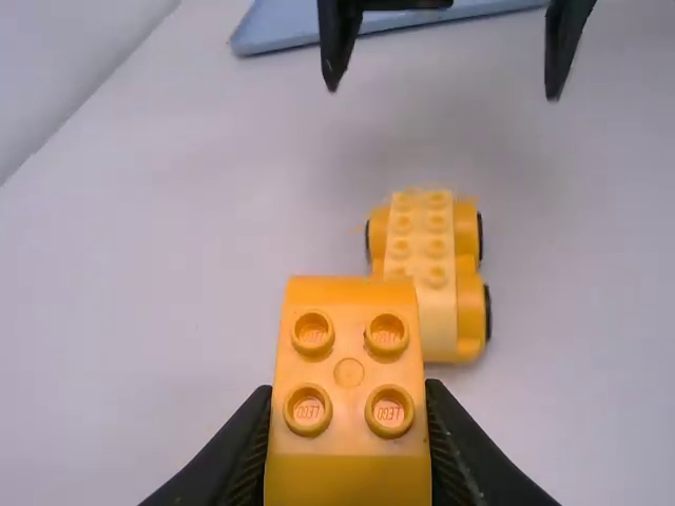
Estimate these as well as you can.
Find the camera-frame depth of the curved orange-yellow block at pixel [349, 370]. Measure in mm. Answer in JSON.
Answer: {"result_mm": 87}
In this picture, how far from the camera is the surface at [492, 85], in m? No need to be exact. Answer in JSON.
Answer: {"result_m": 0.34}
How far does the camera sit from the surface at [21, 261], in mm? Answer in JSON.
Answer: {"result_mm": 315}
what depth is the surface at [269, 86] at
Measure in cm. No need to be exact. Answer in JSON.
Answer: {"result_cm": 42}
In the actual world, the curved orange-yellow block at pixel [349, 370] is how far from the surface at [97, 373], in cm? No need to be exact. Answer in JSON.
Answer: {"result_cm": 21}
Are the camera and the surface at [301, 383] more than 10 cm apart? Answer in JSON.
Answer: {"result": false}
